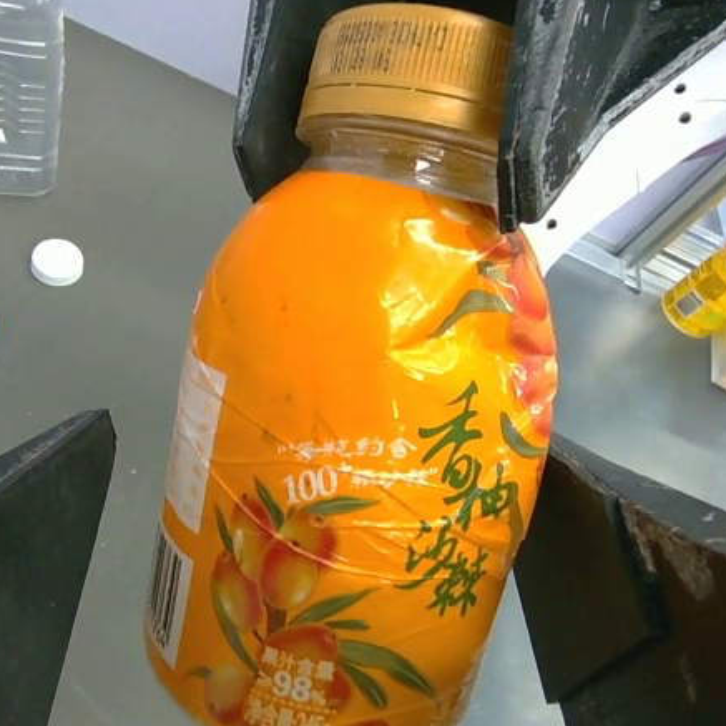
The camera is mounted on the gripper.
The distance from the fingertips to the bottle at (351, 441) is 2.5 inches.
